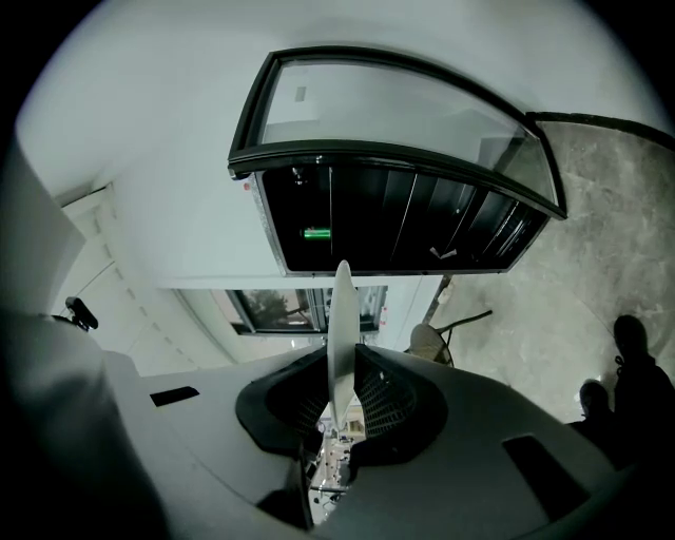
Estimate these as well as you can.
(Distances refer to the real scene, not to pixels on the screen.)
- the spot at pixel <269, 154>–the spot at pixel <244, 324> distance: 2.0 meters
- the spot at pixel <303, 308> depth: 1.6 meters
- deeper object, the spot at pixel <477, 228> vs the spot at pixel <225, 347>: The spot at pixel <225, 347>
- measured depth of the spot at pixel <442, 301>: 1.1 meters
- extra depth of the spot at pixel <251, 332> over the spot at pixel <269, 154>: 1.5 meters
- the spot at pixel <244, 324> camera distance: 1.7 meters
